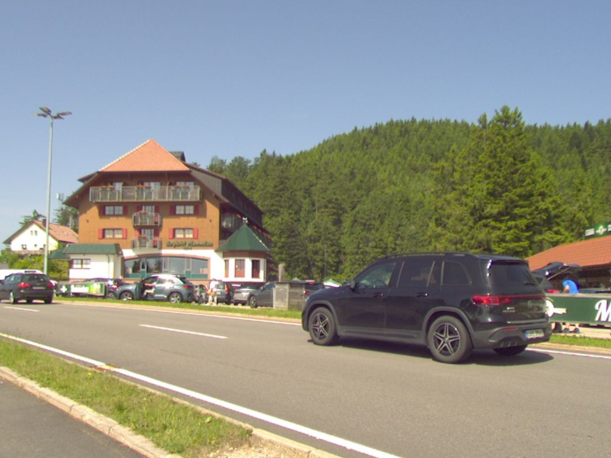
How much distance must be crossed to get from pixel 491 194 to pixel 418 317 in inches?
2506

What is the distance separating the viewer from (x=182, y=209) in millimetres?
76393

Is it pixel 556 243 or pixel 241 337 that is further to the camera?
pixel 556 243

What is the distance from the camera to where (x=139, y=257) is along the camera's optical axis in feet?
248

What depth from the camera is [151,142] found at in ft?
255

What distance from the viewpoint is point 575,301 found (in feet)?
28.2

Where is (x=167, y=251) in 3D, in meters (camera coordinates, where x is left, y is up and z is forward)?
(17.25, -2.76, 75.40)

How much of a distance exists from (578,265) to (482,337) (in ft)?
120

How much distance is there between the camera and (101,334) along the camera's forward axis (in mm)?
13606

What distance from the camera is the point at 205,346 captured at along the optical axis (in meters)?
11.2

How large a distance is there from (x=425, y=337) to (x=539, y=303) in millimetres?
1833

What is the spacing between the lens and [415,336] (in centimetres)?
955

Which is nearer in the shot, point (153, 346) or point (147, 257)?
point (153, 346)

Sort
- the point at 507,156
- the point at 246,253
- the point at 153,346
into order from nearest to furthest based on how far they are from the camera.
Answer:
the point at 153,346 → the point at 507,156 → the point at 246,253

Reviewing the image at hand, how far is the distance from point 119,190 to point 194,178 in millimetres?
9494

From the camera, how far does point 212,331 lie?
14232 mm

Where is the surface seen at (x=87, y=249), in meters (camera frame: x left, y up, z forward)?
(26.98, -2.51, 74.63)

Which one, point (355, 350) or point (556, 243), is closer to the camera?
point (355, 350)

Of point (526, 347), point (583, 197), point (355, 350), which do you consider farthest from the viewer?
point (583, 197)

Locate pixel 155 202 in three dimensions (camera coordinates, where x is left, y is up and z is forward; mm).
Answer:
(18622, 3087, 75036)

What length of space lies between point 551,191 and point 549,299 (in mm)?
63733

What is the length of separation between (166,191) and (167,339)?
64138mm

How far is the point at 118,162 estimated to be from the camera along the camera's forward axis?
76.1 metres
